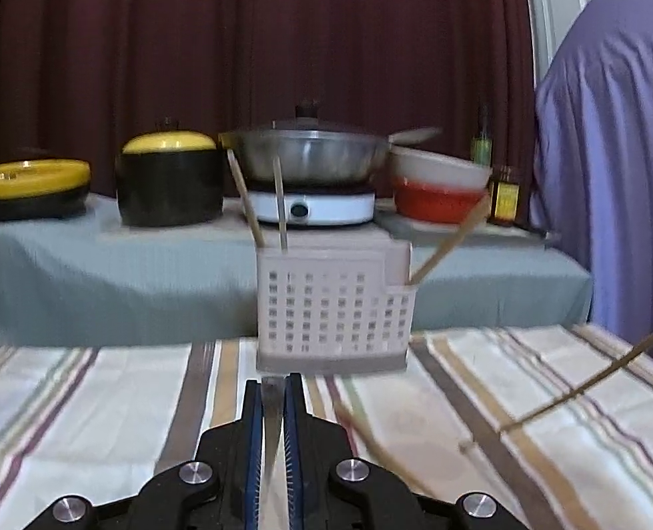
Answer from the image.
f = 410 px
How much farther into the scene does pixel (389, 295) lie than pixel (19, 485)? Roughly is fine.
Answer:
236mm.
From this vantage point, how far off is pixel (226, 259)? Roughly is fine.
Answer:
630mm.
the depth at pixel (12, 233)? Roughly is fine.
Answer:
537mm.
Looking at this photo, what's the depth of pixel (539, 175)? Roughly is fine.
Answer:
1025mm.
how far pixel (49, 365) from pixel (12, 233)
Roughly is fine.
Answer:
280mm.
